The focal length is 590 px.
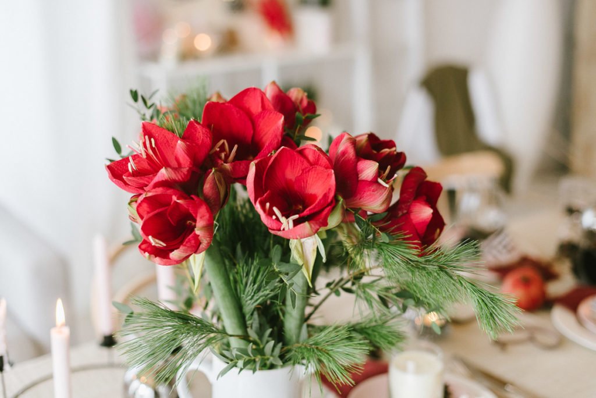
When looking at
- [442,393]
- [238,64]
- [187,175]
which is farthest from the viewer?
[238,64]

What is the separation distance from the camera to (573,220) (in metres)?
1.37

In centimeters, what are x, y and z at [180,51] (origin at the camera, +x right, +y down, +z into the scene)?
(-57, -72, 289)

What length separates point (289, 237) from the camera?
1.77ft

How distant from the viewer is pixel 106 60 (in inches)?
99.4

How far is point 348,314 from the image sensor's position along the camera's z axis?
1228 mm

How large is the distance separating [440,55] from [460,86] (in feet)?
3.22

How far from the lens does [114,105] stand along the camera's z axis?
258 cm

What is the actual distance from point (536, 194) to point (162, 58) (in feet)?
8.99

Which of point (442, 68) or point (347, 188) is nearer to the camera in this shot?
point (347, 188)

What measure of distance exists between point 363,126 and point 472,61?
129 centimetres

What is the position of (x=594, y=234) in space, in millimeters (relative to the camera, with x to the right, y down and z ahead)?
(619, 74, 1241)

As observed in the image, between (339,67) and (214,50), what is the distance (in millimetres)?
1029

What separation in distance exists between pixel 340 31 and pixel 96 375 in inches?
126

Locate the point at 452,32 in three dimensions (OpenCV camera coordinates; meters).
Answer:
(1.11, -1.20, 4.28)

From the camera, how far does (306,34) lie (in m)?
3.42

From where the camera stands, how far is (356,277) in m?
0.71

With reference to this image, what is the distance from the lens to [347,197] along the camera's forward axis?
0.59 metres

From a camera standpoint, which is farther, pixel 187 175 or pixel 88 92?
pixel 88 92

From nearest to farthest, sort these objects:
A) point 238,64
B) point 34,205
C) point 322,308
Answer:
point 322,308
point 34,205
point 238,64

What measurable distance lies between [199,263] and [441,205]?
2051 millimetres

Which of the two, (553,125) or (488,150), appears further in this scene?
(553,125)

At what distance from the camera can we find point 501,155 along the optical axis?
3219mm
